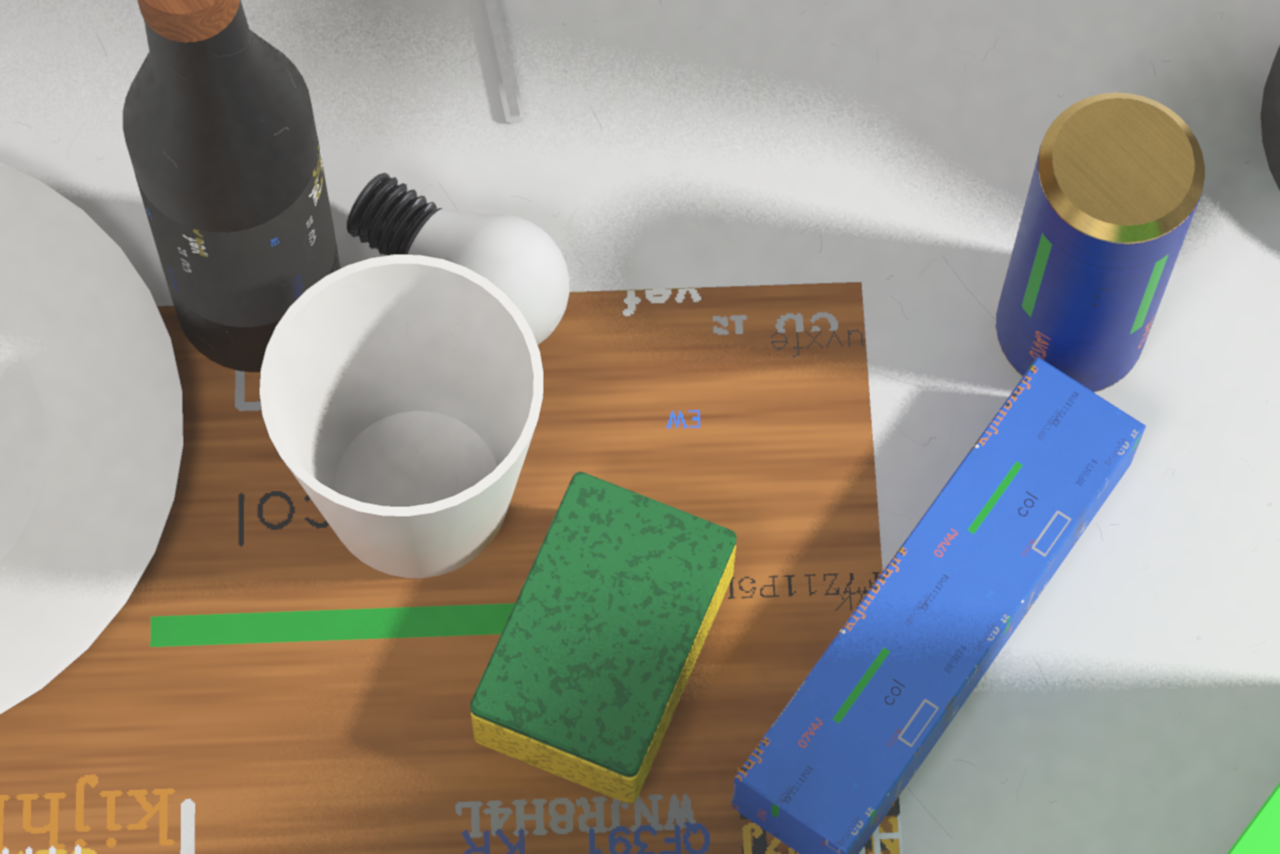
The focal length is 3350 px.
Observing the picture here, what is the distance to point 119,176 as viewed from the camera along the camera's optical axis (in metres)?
1.20

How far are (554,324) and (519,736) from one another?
0.15 m

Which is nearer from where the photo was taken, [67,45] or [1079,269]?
[1079,269]

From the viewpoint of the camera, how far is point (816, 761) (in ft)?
3.56

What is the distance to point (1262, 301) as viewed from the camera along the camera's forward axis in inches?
46.77

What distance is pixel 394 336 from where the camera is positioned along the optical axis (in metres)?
1.12

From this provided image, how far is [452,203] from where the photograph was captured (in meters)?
1.20

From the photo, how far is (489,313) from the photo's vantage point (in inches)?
42.92

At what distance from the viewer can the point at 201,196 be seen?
1.04 m

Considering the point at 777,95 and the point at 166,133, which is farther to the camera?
the point at 777,95

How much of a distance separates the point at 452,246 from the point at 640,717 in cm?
17.8

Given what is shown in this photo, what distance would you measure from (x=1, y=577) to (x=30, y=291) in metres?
0.10

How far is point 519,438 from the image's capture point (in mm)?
1061

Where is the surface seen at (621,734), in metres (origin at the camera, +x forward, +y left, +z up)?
(1.086, 0.006, -0.100)

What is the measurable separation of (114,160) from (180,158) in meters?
0.18

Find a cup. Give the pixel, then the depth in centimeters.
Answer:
(405, 408), 116.2 centimeters

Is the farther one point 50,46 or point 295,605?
point 50,46

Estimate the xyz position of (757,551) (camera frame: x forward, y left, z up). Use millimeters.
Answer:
(1151, -40, -43)

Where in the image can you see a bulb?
[468,245]
